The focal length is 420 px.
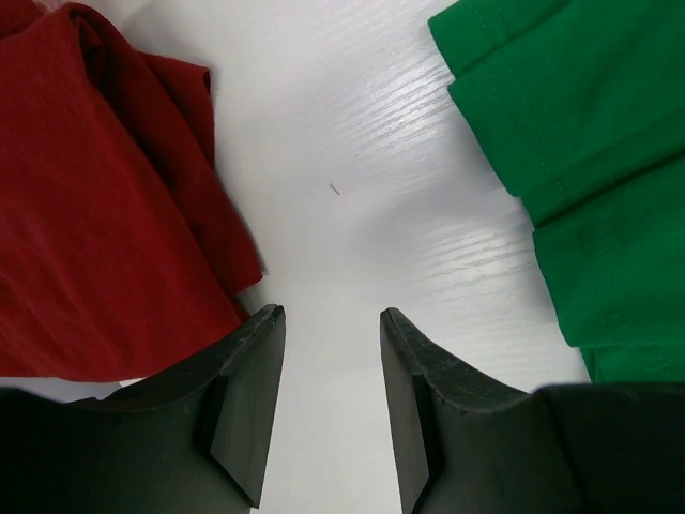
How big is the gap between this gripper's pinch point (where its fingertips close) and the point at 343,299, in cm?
7.2

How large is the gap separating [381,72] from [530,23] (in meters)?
0.055

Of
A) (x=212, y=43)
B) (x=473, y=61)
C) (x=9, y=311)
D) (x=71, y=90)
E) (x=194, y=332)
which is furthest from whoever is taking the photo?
(x=9, y=311)

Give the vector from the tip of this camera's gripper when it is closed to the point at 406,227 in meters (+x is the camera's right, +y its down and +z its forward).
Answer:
(0.033, -0.032, 0.039)

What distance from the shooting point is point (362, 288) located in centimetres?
21.3

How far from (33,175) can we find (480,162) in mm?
186

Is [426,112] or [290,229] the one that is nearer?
[426,112]

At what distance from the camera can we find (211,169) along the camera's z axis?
0.692 ft

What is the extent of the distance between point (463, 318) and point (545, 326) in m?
0.035

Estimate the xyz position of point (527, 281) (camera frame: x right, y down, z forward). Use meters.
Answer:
(0.077, 0.008, 0.177)

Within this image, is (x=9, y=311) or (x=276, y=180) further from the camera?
(x=9, y=311)

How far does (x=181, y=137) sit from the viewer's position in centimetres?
19.1

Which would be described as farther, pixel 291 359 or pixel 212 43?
pixel 291 359

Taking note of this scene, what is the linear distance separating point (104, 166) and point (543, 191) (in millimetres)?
174

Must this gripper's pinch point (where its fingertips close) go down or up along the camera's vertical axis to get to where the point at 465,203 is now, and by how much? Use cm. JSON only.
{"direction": "up", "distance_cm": 4.1}

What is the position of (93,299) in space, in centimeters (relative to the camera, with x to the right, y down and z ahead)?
(-12.9, 1.9, 21.3)

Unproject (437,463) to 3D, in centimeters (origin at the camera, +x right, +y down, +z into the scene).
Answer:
(1.3, 2.9, 6.0)

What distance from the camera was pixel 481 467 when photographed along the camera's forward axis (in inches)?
1.91

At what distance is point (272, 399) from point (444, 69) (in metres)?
0.130

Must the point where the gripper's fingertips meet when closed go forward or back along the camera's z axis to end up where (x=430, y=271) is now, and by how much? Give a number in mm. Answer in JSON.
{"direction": "forward", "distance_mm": 44}

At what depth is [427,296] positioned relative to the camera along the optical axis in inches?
7.87

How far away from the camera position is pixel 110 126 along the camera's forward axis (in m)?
0.165

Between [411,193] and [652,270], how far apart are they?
9.1cm

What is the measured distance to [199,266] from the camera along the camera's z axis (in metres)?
0.202

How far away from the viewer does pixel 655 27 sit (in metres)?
0.120

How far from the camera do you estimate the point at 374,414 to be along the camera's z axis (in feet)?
0.834

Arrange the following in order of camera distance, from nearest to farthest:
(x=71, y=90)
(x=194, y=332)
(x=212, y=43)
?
(x=71, y=90), (x=212, y=43), (x=194, y=332)
